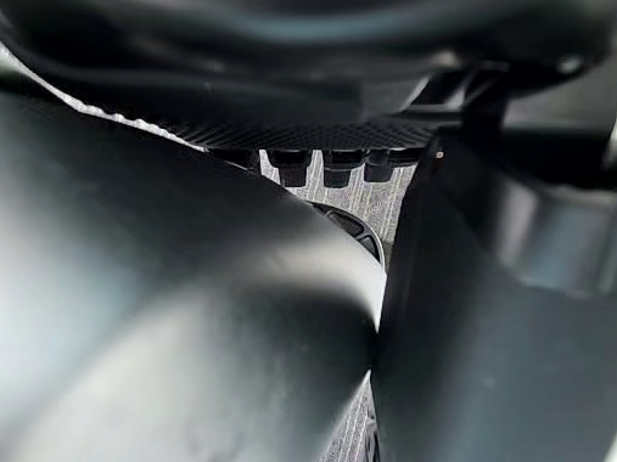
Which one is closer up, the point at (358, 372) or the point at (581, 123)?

point at (581, 123)

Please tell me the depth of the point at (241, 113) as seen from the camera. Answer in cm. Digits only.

6.6

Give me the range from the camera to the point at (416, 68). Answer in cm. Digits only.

5.0

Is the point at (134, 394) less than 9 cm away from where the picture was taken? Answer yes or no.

yes

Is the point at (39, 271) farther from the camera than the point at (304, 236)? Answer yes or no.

no

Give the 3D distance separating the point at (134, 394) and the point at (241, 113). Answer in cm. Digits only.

4.8

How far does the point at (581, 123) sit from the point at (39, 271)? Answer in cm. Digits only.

7.2

